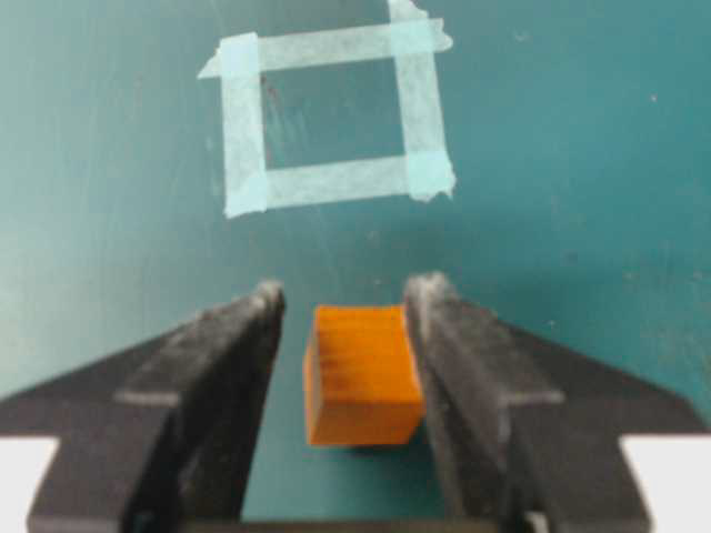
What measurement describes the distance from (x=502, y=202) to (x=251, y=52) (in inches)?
3.05

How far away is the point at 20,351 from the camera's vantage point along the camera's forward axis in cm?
18.0

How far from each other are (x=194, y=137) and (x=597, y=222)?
0.10 metres

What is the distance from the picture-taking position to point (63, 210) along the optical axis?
18.7 centimetres

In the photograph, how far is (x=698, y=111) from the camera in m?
0.18

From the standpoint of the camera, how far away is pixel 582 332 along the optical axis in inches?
6.75

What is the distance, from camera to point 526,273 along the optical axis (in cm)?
17.5

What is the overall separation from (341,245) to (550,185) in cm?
5.4

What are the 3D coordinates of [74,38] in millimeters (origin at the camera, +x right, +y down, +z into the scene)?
(-76, -65, 197)

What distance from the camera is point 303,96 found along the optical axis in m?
0.19

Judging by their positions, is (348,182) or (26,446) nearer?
(26,446)

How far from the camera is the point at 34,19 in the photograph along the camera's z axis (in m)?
0.20

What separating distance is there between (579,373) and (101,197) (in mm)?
136

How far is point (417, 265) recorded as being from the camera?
17.8cm

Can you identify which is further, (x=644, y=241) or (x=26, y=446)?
(x=644, y=241)

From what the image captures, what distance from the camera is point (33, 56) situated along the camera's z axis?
0.647 ft

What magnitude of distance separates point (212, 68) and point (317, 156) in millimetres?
38

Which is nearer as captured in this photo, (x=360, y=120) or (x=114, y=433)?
(x=114, y=433)

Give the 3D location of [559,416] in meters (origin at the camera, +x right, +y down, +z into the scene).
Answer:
(0.024, 0.016, 0.084)

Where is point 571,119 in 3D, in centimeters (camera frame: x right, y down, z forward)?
(5.6, -4.0, 18.3)

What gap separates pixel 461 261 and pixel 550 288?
2.2cm
